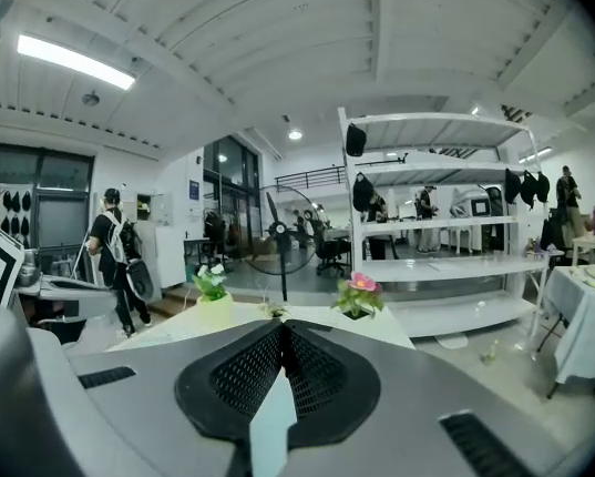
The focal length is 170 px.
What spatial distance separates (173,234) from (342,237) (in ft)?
9.351

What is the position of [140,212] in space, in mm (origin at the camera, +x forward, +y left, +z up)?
(1937, 2406, 409)

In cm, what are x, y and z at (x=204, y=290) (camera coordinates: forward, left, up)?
(44.5, 27.7, -15.6)

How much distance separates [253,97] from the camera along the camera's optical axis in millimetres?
1807

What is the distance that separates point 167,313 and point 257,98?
313.0 cm

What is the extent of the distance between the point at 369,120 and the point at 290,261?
1335 millimetres

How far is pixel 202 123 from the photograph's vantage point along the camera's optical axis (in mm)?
2092

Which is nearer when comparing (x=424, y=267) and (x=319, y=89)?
(x=424, y=267)

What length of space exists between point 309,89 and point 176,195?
308.6cm

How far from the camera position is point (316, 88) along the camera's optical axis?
1678mm

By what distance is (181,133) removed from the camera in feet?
7.180

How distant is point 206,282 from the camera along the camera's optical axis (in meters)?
0.441

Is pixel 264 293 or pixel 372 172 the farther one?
pixel 264 293

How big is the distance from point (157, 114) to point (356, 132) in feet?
8.705

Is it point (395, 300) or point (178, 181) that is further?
point (178, 181)

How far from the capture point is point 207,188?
4296 millimetres

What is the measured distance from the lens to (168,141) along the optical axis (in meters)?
2.283

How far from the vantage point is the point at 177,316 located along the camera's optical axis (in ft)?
1.513

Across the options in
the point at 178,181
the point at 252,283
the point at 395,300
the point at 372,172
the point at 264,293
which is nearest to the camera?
the point at 372,172

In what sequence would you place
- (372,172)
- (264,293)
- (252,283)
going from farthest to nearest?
(252,283) → (264,293) → (372,172)

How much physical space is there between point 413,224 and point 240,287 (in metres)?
2.182

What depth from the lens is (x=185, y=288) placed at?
2.347 m

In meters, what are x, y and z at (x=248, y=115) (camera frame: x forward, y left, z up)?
(1.966, 0.652, 1.714)
